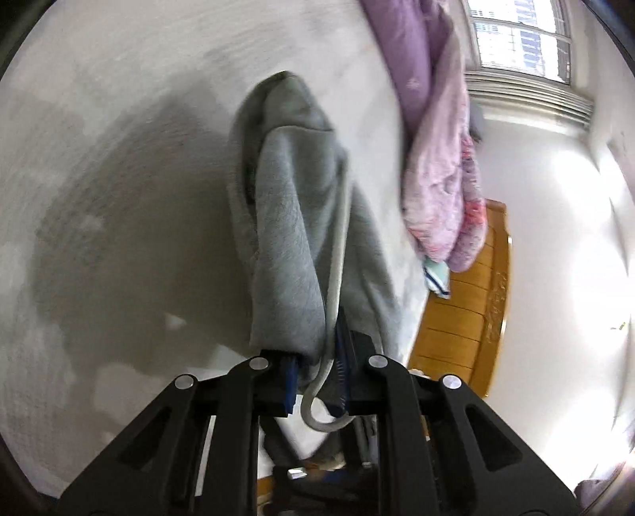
1. What depth would a depth sensor at the camera report for point (462, 370)? Measure in mm. Answer in JSON.
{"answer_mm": 1138}
2. Give the pixel coordinates of a pale bed cover. Answer in JSON.
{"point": [118, 158]}
